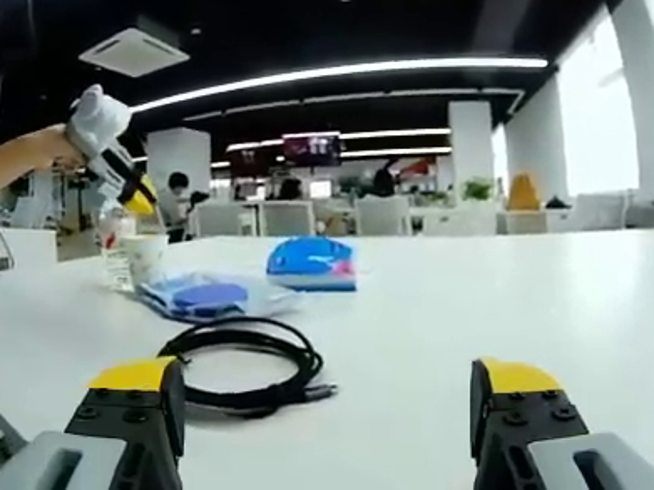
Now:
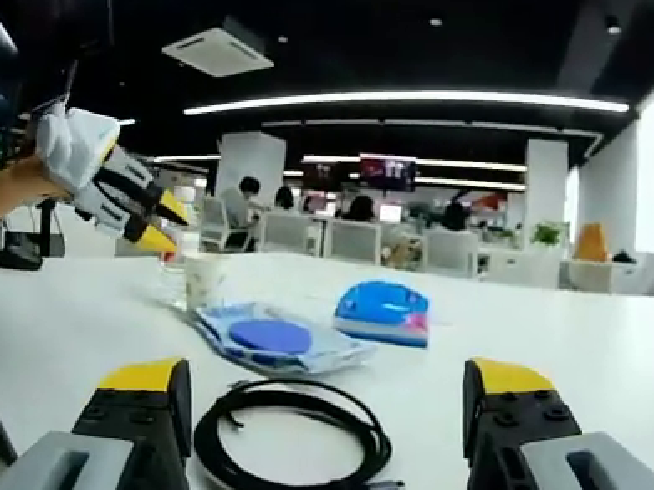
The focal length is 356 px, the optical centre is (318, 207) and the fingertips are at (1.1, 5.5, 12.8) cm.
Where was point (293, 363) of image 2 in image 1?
[231, 309]
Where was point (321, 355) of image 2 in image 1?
[256, 301]
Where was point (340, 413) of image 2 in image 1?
[275, 342]
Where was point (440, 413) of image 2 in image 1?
[372, 341]
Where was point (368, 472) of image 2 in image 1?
[303, 378]
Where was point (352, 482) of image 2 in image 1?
[289, 388]
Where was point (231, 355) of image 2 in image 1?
[178, 316]
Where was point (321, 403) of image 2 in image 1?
[258, 336]
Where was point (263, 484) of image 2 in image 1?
[211, 395]
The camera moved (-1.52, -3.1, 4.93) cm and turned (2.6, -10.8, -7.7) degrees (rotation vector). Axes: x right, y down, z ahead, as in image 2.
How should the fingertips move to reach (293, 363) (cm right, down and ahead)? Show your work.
In image 1: (231, 309)
Lens distortion: too large to triangulate
Depth ≈ 31.9 cm
Right of the camera ≈ -2.4 cm
Down from the camera ≈ 15.1 cm
From the fingertips = (right, down, depth) - fingertips = (-2.4, 15.1, 31.9) - (1.1, 5.5, 12.8) = (-3.5, 9.6, 19.1) cm
Between the fingers? no
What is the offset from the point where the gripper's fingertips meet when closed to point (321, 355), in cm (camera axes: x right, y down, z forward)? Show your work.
In image 1: (256, 301)
Lens distortion: too large to triangulate
Depth ≈ 32.7 cm
Right of the camera ≈ 0.3 cm
Down from the camera ≈ 14.5 cm
From the fingertips = (right, down, depth) - fingertips = (0.3, 14.5, 32.7) - (1.1, 5.5, 12.8) = (-0.8, 9.0, 19.9) cm
Between the fingers? no
